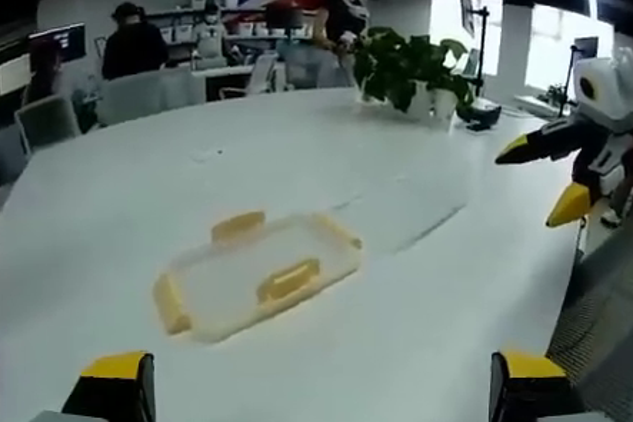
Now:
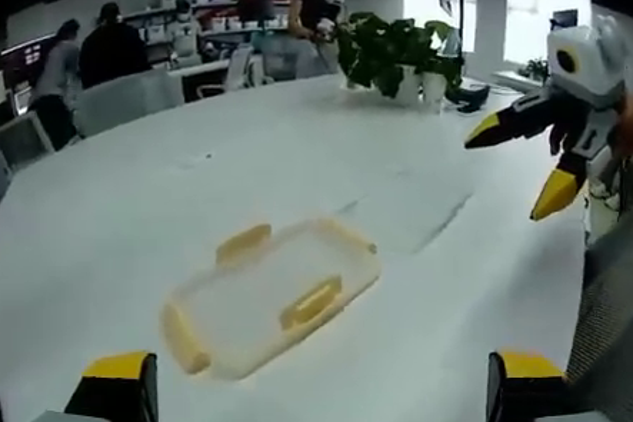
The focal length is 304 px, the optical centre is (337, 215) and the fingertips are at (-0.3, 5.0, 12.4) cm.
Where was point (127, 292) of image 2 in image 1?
[128, 263]
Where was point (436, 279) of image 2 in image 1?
[416, 276]
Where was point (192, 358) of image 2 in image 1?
[174, 319]
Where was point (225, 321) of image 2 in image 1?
[211, 292]
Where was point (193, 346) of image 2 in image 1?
[178, 310]
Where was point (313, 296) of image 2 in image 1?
[291, 274]
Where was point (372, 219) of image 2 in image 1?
[363, 218]
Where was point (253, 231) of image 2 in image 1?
[248, 216]
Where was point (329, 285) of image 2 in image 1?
[307, 265]
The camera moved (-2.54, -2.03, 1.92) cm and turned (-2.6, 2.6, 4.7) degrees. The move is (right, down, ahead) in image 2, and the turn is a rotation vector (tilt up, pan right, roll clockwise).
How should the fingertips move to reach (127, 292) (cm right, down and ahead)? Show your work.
Same point in image 1: (128, 263)
Lens distortion: too large to triangulate
Estimated depth ≈ 24.5 cm
Right of the camera ≈ -21.1 cm
Down from the camera ≈ 7.7 cm
Offset = (right, down, depth) - fingertips = (-21.1, 7.7, 24.5) - (-0.3, 5.0, 12.4) = (-20.8, 2.7, 12.1) cm
If I closed now, would that point be between the fingertips? no
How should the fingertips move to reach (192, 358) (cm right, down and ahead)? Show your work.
Same point in image 1: (174, 319)
Lens distortion: too large to triangulate
Estimated depth ≈ 19.0 cm
Right of the camera ≈ -10.9 cm
Down from the camera ≈ 10.7 cm
Offset = (right, down, depth) - fingertips = (-10.9, 10.7, 19.0) - (-0.3, 5.0, 12.4) = (-10.6, 5.7, 6.6) cm
If I closed now, would that point be between the fingertips? no
